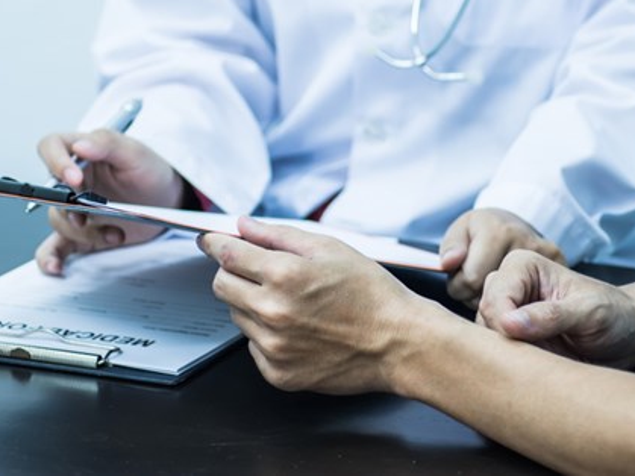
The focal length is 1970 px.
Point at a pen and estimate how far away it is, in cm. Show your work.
Pixel: (111, 125)
Opposite edges: (26, 211), (140, 100)
Span in the image = sqrt((140 - 26)**2 + (211 - 100)**2) = 159 px
Actual span ~ 11.1 cm
Distance = focal length * actual span / span in the image = 1970 * 11.1 / 159 = 137.5 cm
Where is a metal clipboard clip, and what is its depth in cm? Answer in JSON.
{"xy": [32, 350], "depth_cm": 111.3}
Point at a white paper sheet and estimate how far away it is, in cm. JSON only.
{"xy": [99, 306], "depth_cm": 119.5}
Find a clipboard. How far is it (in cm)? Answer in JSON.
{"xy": [196, 222], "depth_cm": 116.5}
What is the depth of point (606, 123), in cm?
140.3
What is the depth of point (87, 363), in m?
1.105
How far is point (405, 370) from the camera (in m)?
1.070
